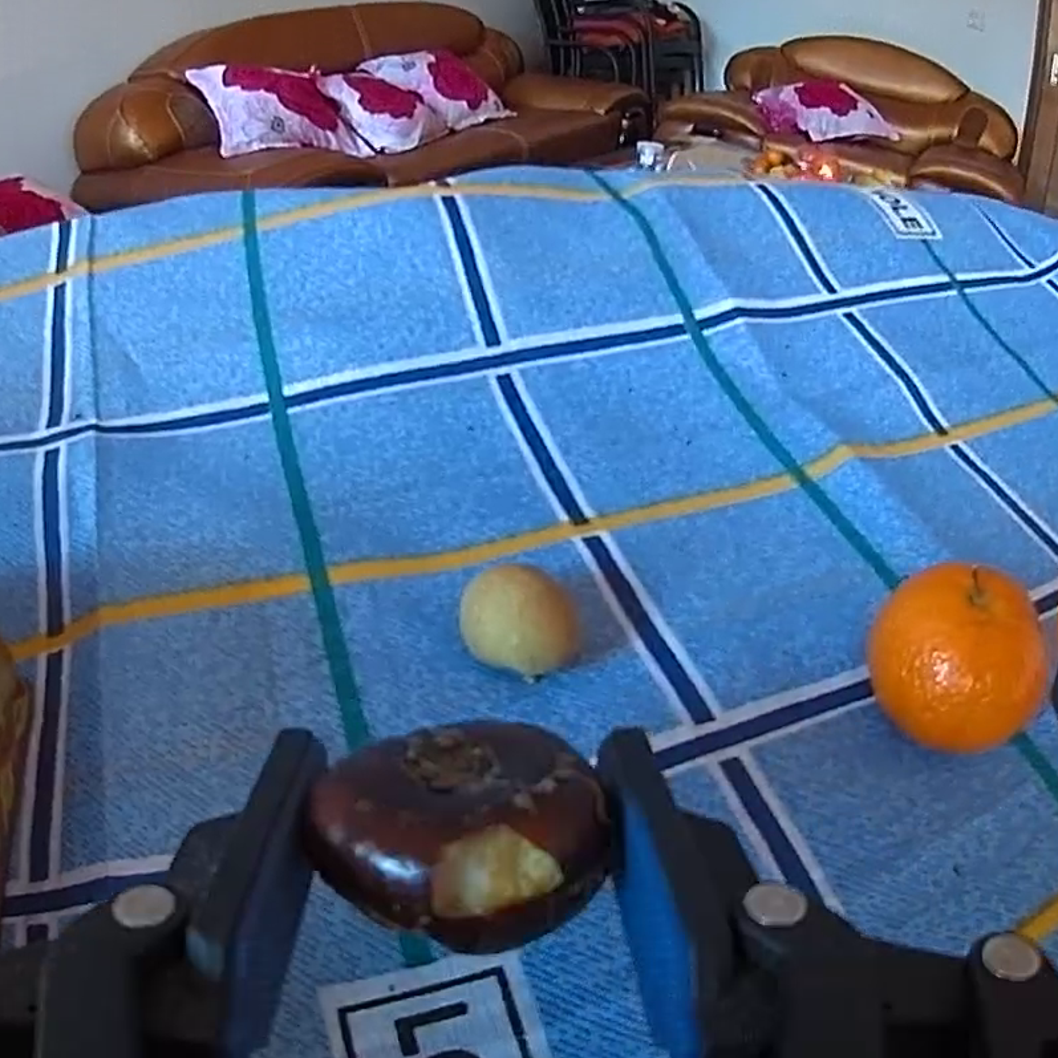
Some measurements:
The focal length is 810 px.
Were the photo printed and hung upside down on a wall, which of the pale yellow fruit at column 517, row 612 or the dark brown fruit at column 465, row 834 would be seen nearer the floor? the pale yellow fruit
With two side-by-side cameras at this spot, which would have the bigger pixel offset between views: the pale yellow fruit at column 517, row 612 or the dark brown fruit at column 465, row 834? the dark brown fruit
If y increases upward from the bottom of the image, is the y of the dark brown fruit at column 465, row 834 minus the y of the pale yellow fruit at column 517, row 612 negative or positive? negative
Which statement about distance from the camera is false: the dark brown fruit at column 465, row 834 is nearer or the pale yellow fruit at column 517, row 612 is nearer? the pale yellow fruit is nearer
